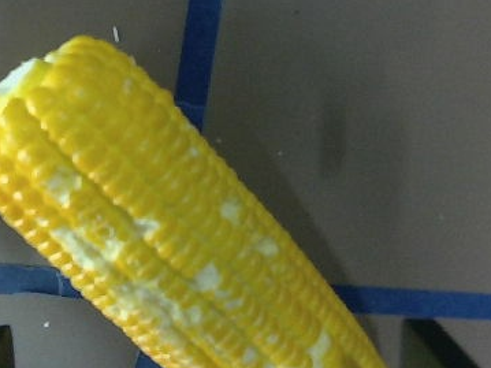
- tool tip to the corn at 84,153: 6.0 cm
